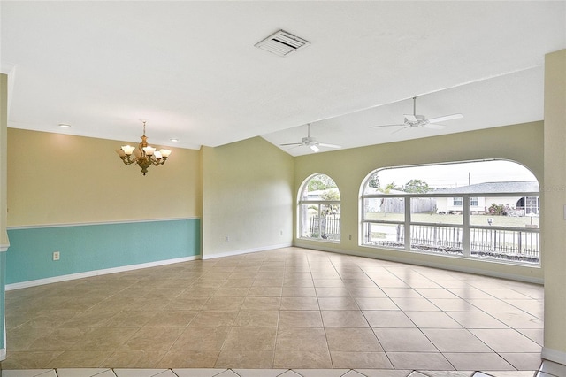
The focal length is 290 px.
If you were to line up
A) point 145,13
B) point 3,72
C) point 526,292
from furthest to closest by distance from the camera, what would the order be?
point 526,292 > point 3,72 > point 145,13

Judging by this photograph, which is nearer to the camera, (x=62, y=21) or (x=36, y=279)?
(x=62, y=21)

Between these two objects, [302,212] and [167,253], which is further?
[302,212]

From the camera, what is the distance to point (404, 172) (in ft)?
21.6

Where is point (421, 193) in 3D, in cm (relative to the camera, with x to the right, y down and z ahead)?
(298, 10, 634)

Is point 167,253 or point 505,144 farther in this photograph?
point 167,253

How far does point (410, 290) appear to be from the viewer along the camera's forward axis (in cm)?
440

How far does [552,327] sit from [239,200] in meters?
5.82

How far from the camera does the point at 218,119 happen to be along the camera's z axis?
174 inches

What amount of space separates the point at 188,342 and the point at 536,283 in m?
5.32

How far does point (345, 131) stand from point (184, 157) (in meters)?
3.52

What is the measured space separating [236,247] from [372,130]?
4079 millimetres

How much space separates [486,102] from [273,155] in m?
4.90

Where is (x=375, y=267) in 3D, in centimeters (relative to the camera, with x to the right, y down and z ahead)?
(184, 157, 586)

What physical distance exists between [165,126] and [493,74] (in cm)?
447

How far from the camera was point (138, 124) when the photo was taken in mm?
4680

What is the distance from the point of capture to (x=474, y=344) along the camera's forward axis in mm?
2771

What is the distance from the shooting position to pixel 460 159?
561 centimetres

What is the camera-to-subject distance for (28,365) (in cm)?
243

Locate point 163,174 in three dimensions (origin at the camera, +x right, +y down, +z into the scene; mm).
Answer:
(-2454, -281, 6035)

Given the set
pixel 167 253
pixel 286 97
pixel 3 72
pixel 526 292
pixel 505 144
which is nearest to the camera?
pixel 3 72

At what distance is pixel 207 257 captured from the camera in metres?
6.53

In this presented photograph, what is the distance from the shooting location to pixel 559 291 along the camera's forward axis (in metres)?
2.40
